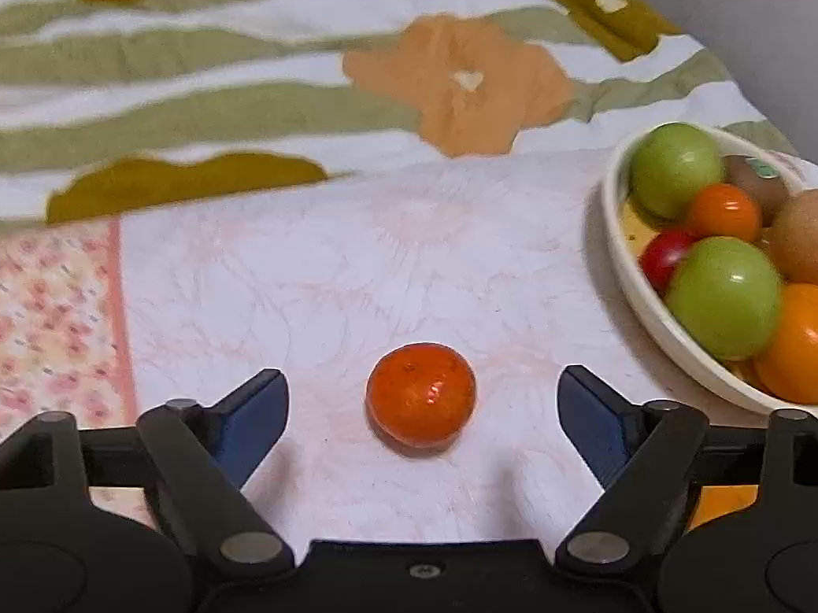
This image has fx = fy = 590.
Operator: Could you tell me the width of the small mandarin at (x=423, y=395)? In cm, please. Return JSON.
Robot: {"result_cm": 3.9}
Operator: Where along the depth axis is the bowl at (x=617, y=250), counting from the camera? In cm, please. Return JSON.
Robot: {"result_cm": 25.6}
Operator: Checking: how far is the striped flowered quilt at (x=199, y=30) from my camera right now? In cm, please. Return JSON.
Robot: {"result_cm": 61.2}
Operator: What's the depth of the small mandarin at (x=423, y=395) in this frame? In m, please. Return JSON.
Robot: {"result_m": 0.195}
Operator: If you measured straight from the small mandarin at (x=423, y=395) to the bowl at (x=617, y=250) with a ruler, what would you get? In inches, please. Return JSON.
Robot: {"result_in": 4.6}
